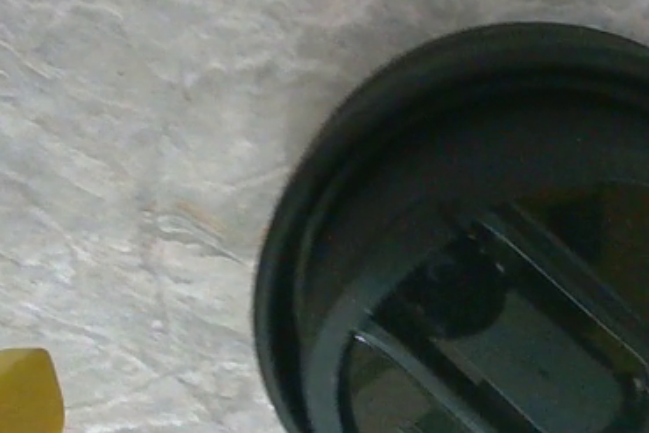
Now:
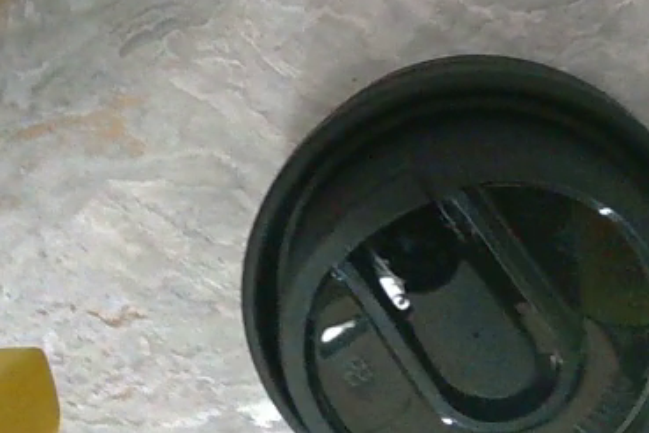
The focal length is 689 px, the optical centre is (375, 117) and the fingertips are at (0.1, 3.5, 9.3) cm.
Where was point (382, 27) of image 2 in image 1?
[135, 11]
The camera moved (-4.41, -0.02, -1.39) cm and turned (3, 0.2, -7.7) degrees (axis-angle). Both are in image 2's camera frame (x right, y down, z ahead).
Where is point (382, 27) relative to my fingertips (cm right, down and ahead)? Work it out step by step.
Same point in image 1: (135, 11)
Lens distortion: small
Corrected for the turn = (135, 11) rotated by (-3, -0.2, 7.7) degrees = (148, 16)
Parallax in x = 148 - 382 = -234 px
Pixels from centre = 148 - 375 = -227 px
Depth = (focal length * move right - pixels from centre * move ahead) / parallax = (689 * (-4.41) - (-227) * (-1.39)) / (-234) = (-3038.49 - 315.53) / (-234) = -3354.02 / (-234) = 14.3 cm
Right of the camera = (x - centre x) * depth / focal length = (382 - 375) * 14.3 / 689 = 0.1 cm
Down from the camera = (y - centre y) * depth / focal length = (27 - 117) * 14.3 / 689 = -1.9 cm
From the fingertips = (right, down, depth) - fingertips = (0.1, -1.9, 14.3) - (0.1, 3.5, 9.3) = (0.0, -5.4, 5.0) cm
Is that point where the fingertips would close? no
